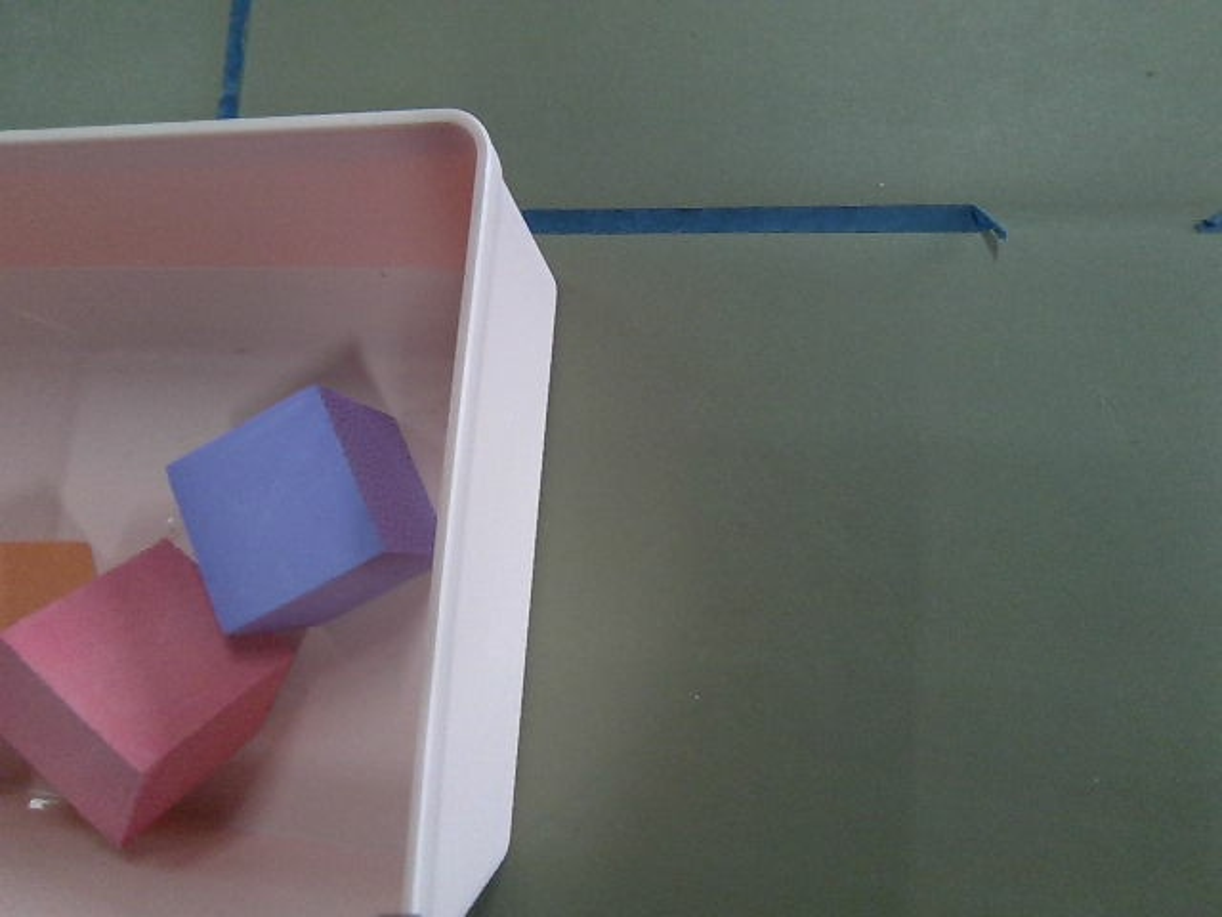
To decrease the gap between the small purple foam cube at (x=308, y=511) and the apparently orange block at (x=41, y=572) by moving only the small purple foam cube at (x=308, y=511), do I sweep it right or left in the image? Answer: Left.
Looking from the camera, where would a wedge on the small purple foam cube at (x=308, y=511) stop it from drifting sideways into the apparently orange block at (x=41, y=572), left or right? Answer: Left.
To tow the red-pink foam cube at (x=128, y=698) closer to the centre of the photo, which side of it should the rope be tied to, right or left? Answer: Right.
